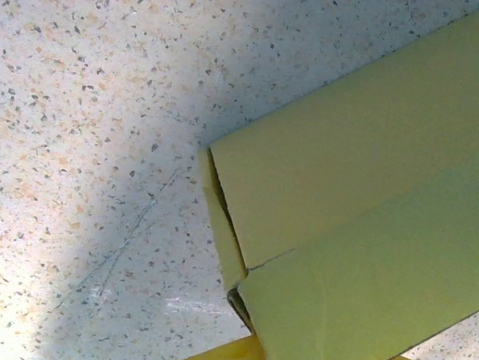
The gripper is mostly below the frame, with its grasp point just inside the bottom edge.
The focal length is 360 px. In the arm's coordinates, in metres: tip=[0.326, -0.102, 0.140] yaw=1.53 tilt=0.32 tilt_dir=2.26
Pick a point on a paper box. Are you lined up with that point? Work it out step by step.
Paper box: at (387, 204)
Spot straight below the gripper: (246, 223)
Error right in the picture ≈ 0.020 m
Error up in the picture ≈ 0.039 m
Picture right, in the arm's axes = (cos(yaw), sin(yaw)) = (cos(1.53), sin(1.53)) = (0.041, 0.999)
Picture up, in the arm's axes = (-sin(yaw), cos(yaw)) = (-0.999, 0.041)
Move = error right · picture right + error up · picture up = 0.020 · (0.041, 0.999) + 0.039 · (-0.999, 0.041) = (-0.038, 0.022) m
Target = tip + move = (0.326, -0.102) + (-0.038, 0.022) = (0.288, -0.080) m
Distance to move = √((-0.038)² + 0.022²) = 0.044 m
Lined up (within 0.02 m)? 0.044 ≥ 0.02, so no
